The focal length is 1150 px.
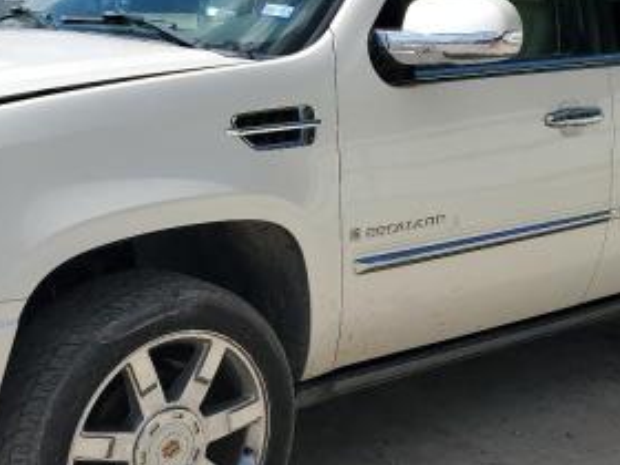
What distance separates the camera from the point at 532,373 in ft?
16.0

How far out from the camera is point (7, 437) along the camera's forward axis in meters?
2.64

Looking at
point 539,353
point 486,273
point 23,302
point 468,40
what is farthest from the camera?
point 539,353

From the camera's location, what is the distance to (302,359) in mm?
3288

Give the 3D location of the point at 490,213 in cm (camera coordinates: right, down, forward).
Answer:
(55, -6, 357)

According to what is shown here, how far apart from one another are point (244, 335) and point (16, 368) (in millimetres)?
608

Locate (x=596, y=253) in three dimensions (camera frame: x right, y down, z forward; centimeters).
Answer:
(98, 7, 403)

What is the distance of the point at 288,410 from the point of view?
314 centimetres

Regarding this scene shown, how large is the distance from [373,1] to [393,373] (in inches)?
43.9

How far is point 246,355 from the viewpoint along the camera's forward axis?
3.01m

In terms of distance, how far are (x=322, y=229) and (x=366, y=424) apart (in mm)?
1384

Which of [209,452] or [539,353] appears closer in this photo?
[209,452]

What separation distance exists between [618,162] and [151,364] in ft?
6.29

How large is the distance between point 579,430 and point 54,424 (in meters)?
2.31

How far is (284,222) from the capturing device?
3.03 meters

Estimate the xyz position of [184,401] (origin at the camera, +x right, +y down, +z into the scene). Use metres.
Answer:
(-0.32, 0.43, 2.93)

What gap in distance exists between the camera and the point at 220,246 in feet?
10.6

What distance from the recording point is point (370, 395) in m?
4.58

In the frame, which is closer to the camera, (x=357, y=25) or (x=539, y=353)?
(x=357, y=25)

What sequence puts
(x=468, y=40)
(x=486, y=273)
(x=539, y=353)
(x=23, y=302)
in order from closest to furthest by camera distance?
1. (x=23, y=302)
2. (x=468, y=40)
3. (x=486, y=273)
4. (x=539, y=353)

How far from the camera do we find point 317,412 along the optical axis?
14.4 ft

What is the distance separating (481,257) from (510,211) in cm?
18
